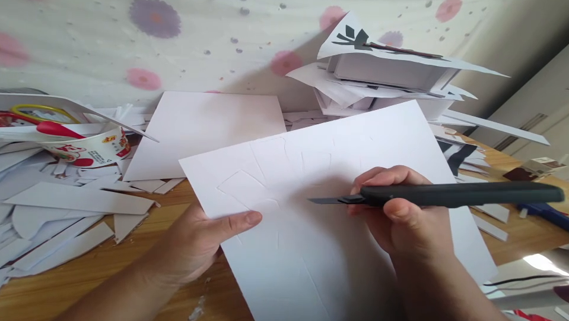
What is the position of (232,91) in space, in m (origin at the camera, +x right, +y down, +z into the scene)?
(-0.156, -0.278, 0.533)

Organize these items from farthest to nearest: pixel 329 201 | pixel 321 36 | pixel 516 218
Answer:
1. pixel 321 36
2. pixel 516 218
3. pixel 329 201

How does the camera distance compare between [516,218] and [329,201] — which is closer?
[329,201]

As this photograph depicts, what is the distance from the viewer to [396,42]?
477mm

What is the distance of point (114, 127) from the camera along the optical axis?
377 mm

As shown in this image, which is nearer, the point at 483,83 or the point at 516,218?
the point at 516,218

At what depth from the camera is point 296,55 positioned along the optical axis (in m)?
0.466

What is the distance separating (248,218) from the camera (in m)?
0.191

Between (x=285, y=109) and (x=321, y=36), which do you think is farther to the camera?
(x=285, y=109)

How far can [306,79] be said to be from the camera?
1.230ft

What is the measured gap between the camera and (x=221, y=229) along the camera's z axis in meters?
0.178

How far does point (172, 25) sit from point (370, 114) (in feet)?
1.687

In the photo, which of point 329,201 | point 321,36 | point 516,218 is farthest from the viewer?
point 321,36

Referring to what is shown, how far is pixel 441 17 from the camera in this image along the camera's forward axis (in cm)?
43.4

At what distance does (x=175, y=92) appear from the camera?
1.652 feet

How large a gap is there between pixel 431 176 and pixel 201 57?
593 mm

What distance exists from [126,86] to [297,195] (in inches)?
23.37

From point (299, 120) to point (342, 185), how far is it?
410 millimetres

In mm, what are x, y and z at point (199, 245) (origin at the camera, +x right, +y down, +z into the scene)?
(-68, 90, 172)

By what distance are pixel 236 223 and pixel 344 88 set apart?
1.031ft

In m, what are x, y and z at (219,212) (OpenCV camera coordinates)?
(-0.062, 0.064, 0.196)

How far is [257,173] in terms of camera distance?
19.8 centimetres

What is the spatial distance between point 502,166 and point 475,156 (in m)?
0.105
